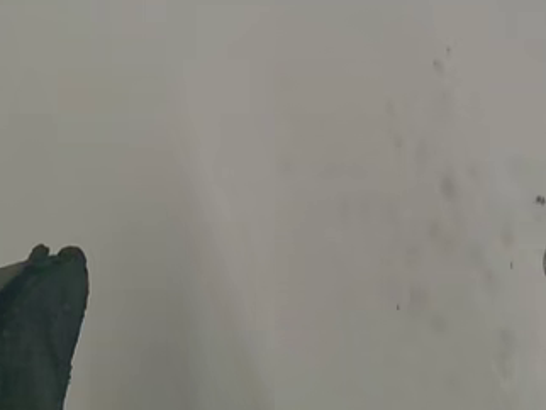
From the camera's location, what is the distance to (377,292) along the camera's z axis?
0.567 ft

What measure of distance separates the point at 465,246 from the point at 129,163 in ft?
0.336

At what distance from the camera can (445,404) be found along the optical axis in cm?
17.0

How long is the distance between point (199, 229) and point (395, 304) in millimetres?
58

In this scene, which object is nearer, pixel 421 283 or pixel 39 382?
pixel 39 382

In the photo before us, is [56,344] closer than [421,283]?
Yes

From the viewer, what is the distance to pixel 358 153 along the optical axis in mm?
184

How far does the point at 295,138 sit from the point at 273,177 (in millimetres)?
14

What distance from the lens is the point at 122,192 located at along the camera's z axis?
0.469 ft

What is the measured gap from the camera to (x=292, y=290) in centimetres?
15.9

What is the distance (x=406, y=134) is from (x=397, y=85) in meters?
0.016

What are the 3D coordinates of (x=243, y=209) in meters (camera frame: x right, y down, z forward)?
(-0.007, 0.001, 0.159)

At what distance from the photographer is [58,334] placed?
0.291ft

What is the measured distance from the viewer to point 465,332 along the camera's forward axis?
0.599 feet

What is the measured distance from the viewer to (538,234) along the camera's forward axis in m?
0.213

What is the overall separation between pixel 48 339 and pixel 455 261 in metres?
0.133

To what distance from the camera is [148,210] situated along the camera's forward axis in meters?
0.145

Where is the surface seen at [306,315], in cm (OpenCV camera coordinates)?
(0.8, 2.6, 15.9)

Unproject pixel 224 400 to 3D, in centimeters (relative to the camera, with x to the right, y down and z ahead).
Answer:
(-1.0, 4.1, 14.0)

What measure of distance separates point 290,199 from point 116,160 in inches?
1.80

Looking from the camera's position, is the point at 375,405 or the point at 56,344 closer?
the point at 56,344
